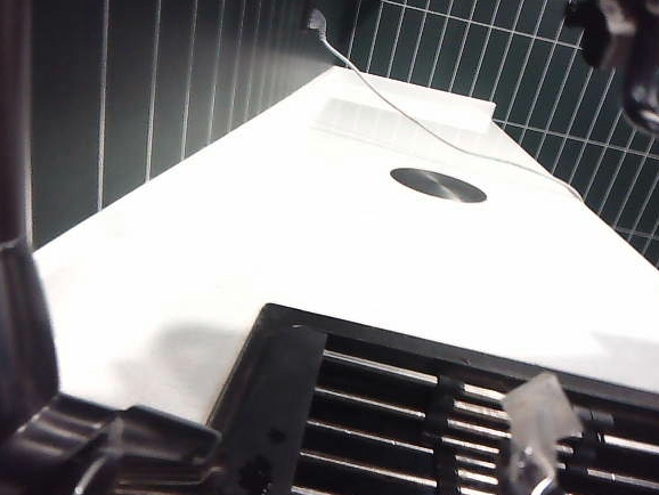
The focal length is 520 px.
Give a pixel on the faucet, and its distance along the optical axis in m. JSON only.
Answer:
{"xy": [7, 260], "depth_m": 0.138}

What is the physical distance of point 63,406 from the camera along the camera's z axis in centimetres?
15.9

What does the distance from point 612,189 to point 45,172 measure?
201.3cm

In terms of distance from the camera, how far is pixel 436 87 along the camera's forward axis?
183.8cm

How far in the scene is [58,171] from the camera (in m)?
0.310

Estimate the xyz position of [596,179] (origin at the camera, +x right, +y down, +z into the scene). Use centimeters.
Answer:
(99.2, -25.2, 188.8)

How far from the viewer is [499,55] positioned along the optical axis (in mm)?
1776

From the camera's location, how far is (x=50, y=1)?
0.868ft

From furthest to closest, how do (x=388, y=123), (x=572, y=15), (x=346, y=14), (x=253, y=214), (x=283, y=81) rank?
(x=346, y=14), (x=388, y=123), (x=283, y=81), (x=253, y=214), (x=572, y=15)

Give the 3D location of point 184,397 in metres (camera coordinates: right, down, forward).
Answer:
(-0.083, 0.086, 0.302)

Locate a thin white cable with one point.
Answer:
(412, 115)

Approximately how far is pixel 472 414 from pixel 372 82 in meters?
1.514

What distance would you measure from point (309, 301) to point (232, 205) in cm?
20.8

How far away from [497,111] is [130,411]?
1889 mm

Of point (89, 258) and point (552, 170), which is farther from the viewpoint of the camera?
point (552, 170)

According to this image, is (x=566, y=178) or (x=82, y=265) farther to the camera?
(x=566, y=178)

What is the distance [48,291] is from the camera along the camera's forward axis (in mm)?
304

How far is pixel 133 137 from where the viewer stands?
1.300 feet

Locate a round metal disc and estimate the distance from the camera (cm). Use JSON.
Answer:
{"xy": [437, 184], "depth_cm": 87.2}

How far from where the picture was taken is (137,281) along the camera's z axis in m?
0.405
